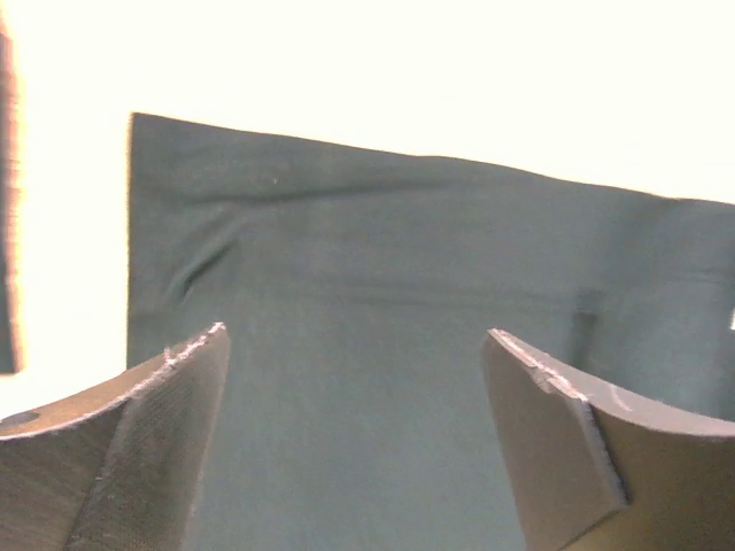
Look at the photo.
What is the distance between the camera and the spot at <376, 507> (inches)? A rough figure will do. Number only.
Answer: 15
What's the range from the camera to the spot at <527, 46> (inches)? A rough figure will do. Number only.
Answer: 15
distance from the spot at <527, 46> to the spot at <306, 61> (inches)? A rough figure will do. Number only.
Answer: 8
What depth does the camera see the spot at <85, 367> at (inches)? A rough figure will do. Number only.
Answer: 12
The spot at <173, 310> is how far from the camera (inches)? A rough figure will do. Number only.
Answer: 13
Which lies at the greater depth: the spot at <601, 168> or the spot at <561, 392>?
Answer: spot at <601, 168>
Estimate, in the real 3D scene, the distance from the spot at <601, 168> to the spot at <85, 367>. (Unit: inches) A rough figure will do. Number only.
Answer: 19
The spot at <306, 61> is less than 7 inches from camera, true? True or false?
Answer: false
